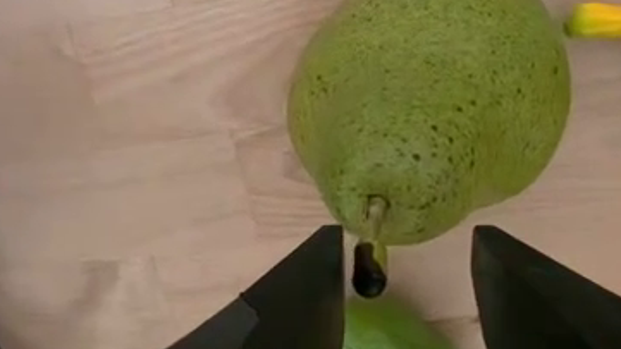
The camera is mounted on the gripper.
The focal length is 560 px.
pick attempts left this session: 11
[request] I want to know how far the spot at pixel column 516, row 85 is from the camera. I need it in mm. Answer in a sentence.
[reply] I'd estimate 128 mm.
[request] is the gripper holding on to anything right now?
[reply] no, the jaws are open
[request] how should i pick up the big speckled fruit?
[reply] gently, so it doesn't bruise
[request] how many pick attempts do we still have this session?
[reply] there are 11 pick attempts left.
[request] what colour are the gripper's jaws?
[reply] the jaws are black.
[request] Which has more distance from the camera: the spot at pixel column 334, row 318 or the green pear at pixel column 430, row 97? Tell me briefly.
[reply] The green pear at pixel column 430, row 97, I'd say.
